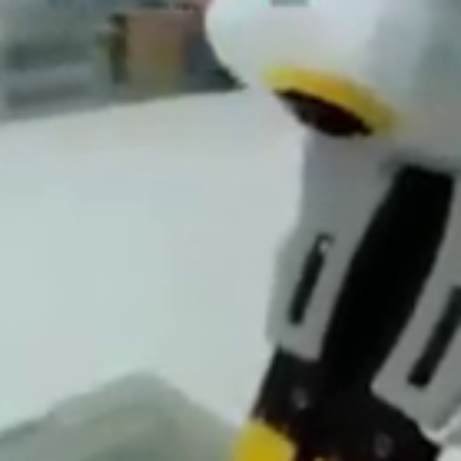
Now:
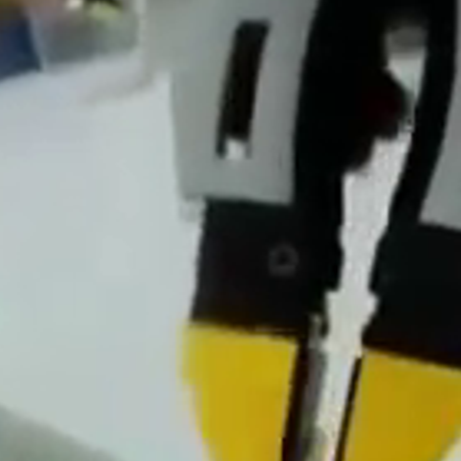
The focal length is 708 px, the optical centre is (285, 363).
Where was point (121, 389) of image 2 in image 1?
hidden
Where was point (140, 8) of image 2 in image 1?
hidden
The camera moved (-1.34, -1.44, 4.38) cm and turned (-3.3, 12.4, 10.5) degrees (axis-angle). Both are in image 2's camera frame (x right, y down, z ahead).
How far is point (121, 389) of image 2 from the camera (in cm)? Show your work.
Same point in image 1: hidden, so can't triangulate
Depth by eye ≈ 39.9 cm
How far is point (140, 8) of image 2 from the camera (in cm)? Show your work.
Same point in image 1: hidden, so can't triangulate
Depth by eye ≈ 105.2 cm
